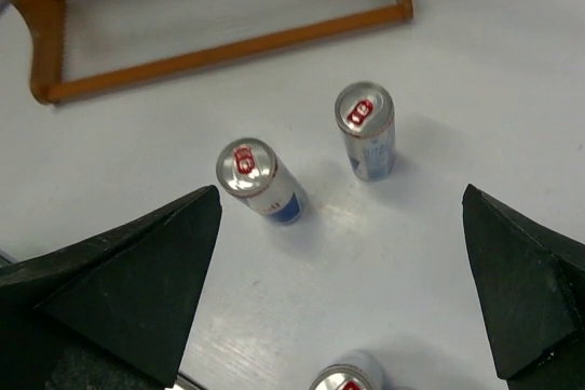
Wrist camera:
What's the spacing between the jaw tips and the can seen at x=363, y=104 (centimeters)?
23 centimetres
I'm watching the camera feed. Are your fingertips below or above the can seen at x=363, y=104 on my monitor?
below
